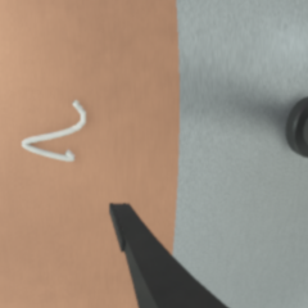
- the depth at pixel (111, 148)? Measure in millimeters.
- Somewhere near 446 mm.
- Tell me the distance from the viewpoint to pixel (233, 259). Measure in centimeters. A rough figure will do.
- 56 cm.
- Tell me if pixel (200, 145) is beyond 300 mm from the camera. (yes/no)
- Yes.
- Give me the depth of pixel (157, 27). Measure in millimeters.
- It's 417 mm away.
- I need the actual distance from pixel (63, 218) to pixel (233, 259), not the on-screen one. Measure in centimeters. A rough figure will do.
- About 28 cm apart.
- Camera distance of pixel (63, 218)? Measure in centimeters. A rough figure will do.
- 46 cm, roughly.
